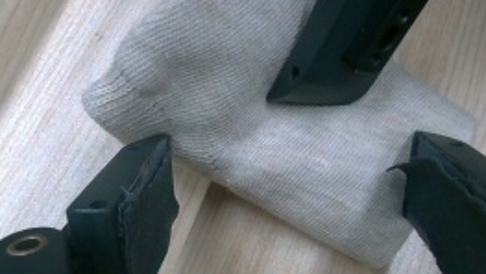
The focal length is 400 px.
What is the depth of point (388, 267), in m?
0.113
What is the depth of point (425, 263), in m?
0.113
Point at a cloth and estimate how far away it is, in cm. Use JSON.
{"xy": [302, 158], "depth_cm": 10.2}
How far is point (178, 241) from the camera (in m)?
0.114
